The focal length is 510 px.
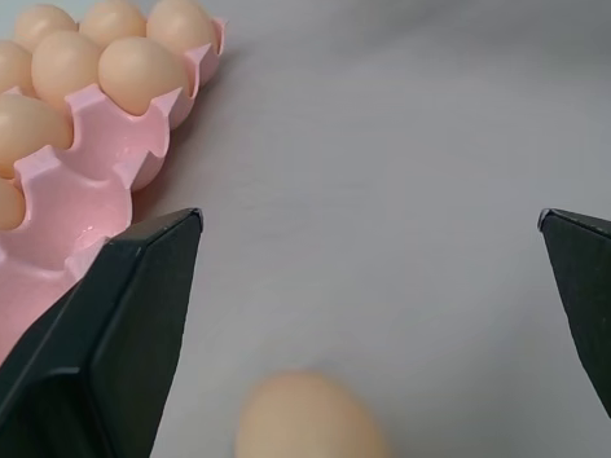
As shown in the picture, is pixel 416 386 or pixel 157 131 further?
pixel 157 131

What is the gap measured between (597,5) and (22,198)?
335 mm

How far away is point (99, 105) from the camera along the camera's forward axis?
0.787 feet

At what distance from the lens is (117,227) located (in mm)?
207

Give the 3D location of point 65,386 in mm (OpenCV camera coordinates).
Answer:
(-28, 18, 60)

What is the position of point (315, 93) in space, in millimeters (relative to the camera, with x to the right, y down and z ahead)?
(5, -75, 280)

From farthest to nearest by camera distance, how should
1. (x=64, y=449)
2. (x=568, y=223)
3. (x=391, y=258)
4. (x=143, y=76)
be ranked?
1. (x=143, y=76)
2. (x=391, y=258)
3. (x=568, y=223)
4. (x=64, y=449)

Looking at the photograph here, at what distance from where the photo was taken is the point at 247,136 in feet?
0.868

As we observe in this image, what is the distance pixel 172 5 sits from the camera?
0.277 m

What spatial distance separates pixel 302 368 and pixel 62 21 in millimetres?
250

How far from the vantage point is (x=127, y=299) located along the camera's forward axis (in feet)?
0.223

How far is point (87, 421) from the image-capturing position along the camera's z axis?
0.063 m

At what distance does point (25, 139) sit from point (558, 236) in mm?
212

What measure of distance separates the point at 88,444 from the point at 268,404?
0.081 metres

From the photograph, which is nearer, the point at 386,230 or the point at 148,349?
the point at 148,349

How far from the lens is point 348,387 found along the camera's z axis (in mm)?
168

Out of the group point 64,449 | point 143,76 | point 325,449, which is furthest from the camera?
point 143,76

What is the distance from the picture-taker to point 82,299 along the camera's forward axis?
68 millimetres

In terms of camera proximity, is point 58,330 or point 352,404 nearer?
point 58,330

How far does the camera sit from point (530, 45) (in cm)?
28.2

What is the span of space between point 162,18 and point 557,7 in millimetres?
239

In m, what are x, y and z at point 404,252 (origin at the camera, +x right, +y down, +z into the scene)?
(0.039, 0.009, 0.201)

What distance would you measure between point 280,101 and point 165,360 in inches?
8.57
